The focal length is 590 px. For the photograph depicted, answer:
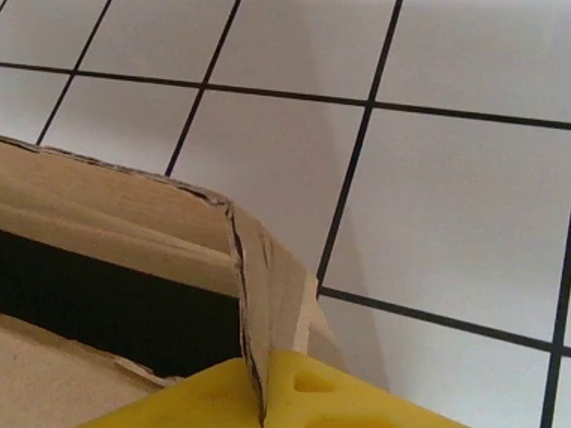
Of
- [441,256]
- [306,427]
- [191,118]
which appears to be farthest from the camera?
[191,118]

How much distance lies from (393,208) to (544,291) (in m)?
0.072

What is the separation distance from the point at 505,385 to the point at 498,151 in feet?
0.337

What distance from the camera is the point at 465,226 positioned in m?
0.268

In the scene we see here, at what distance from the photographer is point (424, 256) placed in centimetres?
26.8

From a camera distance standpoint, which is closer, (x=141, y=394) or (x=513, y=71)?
(x=141, y=394)

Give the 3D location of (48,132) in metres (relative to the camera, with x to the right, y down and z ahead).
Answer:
(-0.149, -0.051, 0.361)

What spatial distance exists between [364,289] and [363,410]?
198mm

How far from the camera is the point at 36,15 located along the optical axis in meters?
0.410

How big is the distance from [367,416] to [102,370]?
61mm

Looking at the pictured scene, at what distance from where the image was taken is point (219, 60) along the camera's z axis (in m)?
0.345

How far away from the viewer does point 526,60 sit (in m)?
0.291

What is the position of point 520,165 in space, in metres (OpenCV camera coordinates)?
(0.106, -0.022, 0.272)

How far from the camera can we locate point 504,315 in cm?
25.0

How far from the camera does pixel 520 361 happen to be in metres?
0.242

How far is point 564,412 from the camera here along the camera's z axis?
23.2 cm

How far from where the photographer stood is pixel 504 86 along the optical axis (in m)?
0.289

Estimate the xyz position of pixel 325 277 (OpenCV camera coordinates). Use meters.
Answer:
(0.018, 0.029, 0.277)

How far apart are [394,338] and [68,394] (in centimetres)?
17.0

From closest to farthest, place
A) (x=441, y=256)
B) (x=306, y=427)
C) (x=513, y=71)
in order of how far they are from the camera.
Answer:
1. (x=306, y=427)
2. (x=441, y=256)
3. (x=513, y=71)

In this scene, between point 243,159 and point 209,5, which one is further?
point 209,5

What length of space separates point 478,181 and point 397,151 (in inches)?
1.58

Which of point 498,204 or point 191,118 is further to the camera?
point 191,118
